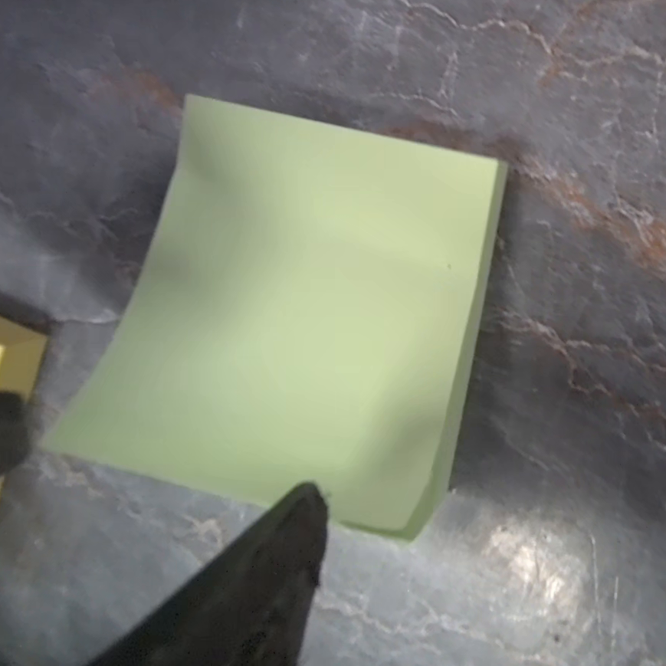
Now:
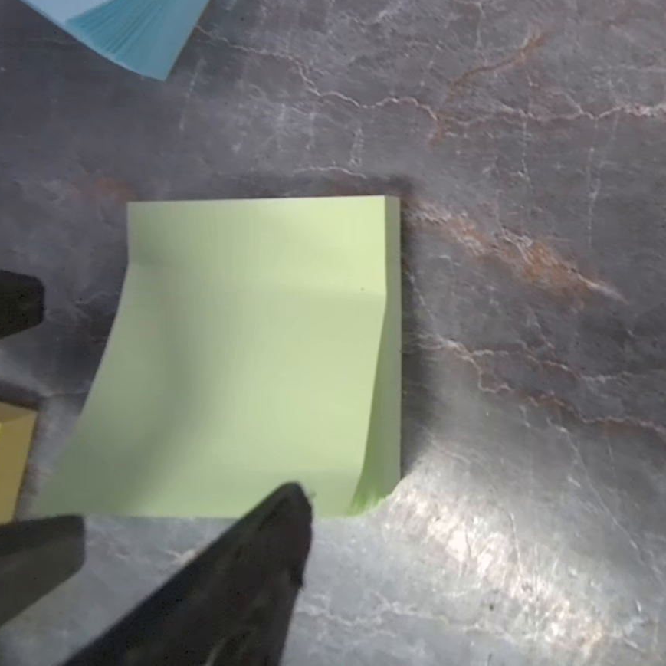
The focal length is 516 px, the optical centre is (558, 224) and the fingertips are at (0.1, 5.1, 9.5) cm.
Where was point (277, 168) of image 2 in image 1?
[350, 89]
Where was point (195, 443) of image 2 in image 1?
[228, 407]
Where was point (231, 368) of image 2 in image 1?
[279, 321]
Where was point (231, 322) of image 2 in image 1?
[281, 266]
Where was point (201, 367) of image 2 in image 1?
[243, 315]
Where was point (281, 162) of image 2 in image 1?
[355, 82]
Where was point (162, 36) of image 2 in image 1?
out of view
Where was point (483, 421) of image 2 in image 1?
[569, 425]
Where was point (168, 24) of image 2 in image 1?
out of view
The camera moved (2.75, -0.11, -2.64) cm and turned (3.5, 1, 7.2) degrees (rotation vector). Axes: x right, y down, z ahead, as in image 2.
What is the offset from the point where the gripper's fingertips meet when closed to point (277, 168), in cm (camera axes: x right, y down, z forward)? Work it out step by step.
Same point in image 1: (350, 89)
Lens distortion: small
Without the rotation = (350, 89) rotated by (-3.5, -1, -7.2) degrees = (329, 149)
Parallax in x = 329 - 277 = 52 px
Pixels from centre = 329 - 558 = -229 px
Depth = (focal length * move right - pixels from centre * move ahead) / parallax = (516 * 2.75 - (-229) * (-2.64)) / 52 = (1419 - 604.56) / 52 = 814.44 / 52 = 15.7 cm
Right of the camera = (x - centre x) * depth / focal length = (277 - 558) * 15.7 / 516 = -8.5 cm
Down from the camera = (y - centre y) * depth / focal length = (168 - 224) * 15.7 / 516 = -1.7 cm
Offset = (right, down, depth) - fingertips = (-8.5, -1.7, 15.7) - (0.1, 5.1, 9.5) = (-8.6, -6.8, 6.2) cm
Would closing now pinch that exact spot? no
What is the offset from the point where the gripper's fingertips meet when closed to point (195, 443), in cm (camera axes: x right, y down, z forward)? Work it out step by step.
Same point in image 1: (228, 407)
Lens distortion: small
Without the rotation = (228, 407) rotated by (-3.5, -1, -7.2) degrees = (235, 488)
Parallax in y = 488 - 443 = 45 px
Pixels from centre = 488 - 224 = 264 px
Depth = (focal length * move down - pixels from centre * move ahead) / parallax = (516 * (-0.11) - 264 * (-2.64)) / 45 = (-56.76 - (-696.96)) / 45 = 640.2 / 45 = 14.2 cm
Right of the camera ~ -10.0 cm
Down from the camera ~ 5.6 cm
Offset = (right, down, depth) - fingertips = (-10.0, 5.6, 14.2) - (0.1, 5.1, 9.5) = (-10.1, 0.5, 4.7) cm
Would closing now pinch that exact spot? no
